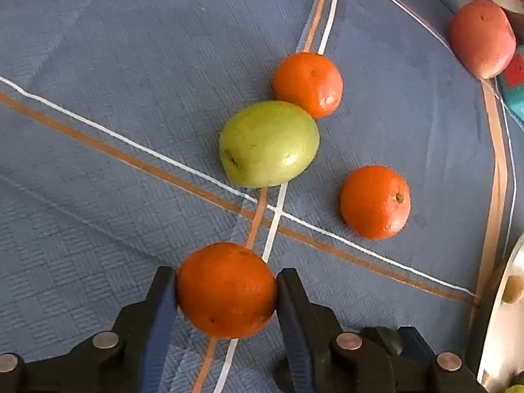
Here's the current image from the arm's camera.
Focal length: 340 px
Does the green fruit at 269,144 have a width smaller than 9 cm? Yes or no?

Yes

Going from the green fruit at 269,144 to the orange at 225,291, what are the camera-frame left/right, up/down and forward/back distances? Roughly is fine.

2 cm to the left, 5 cm down and 3 cm back

